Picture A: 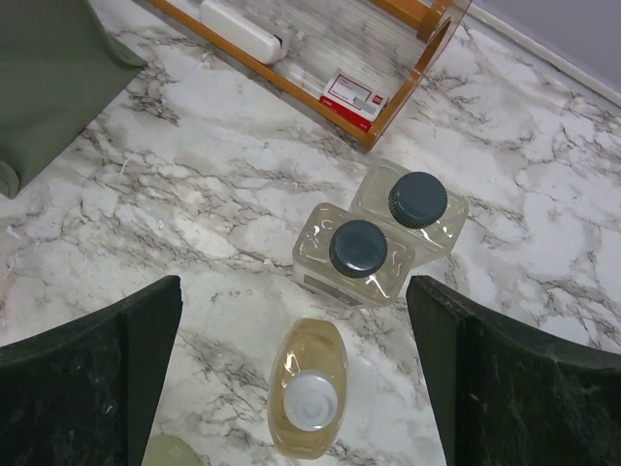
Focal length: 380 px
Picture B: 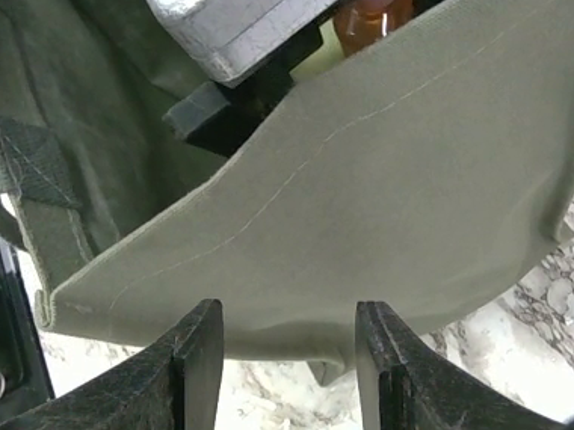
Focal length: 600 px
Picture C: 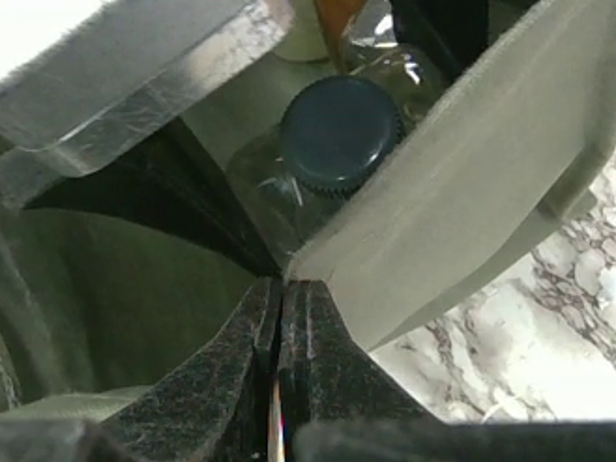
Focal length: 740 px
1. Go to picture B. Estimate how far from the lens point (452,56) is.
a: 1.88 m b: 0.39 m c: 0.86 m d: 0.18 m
d
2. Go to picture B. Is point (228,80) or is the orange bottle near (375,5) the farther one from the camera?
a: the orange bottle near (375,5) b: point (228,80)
a
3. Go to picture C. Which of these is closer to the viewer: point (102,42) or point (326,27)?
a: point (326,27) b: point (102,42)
b
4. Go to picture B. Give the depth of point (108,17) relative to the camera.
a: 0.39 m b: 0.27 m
a
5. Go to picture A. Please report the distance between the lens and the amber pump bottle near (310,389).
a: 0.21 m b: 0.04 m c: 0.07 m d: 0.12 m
a
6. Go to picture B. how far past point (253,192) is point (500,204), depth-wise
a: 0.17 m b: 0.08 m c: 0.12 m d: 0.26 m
b
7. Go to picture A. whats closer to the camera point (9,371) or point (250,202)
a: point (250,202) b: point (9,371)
b
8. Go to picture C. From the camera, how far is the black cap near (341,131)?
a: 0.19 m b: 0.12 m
a
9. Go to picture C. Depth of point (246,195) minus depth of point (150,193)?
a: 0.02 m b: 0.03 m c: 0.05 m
c
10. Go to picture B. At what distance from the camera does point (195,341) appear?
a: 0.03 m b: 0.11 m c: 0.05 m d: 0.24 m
b
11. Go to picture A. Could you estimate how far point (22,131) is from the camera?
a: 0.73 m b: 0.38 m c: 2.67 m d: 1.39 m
b
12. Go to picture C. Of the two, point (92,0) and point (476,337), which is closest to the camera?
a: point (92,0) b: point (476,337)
a
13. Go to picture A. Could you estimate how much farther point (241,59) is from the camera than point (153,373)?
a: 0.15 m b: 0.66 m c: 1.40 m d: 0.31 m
d
